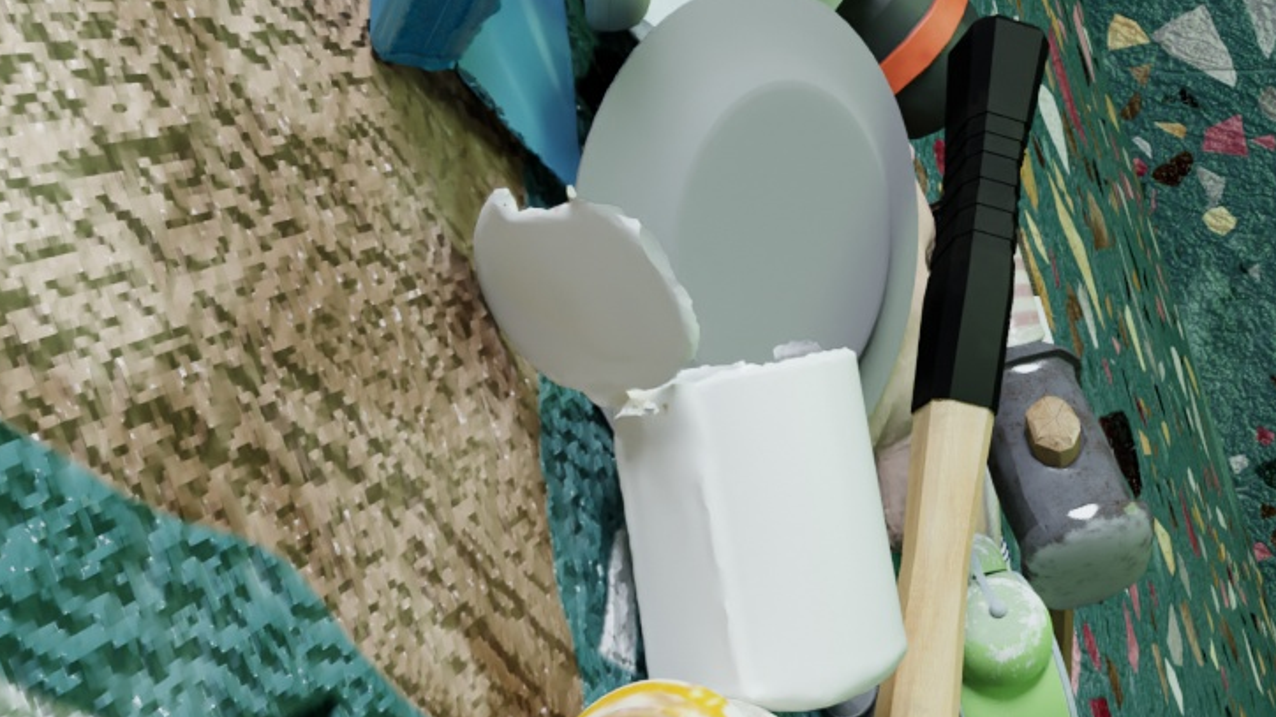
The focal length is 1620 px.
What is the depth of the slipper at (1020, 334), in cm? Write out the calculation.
Edges: (1022, 232), (977, 549)
Physical size across the view ≈ 16.6 cm
Size in the image = √((1022 - 977)² + (549 - 232)²) = 320 px
Depth = focal length · physical size / size in the image = 1620 · 16.6 / 320 = 84.0 cm
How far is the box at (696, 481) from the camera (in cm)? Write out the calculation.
Edges: (600, 204), (821, 709)
Physical size across the view ≈ 15.7 cm
Size in the image = √((821 - 600)² + (709 - 204)²) = 551 px
Depth = focal length · physical size / size in the image = 1620 · 15.7 / 551 = 46.2 cm
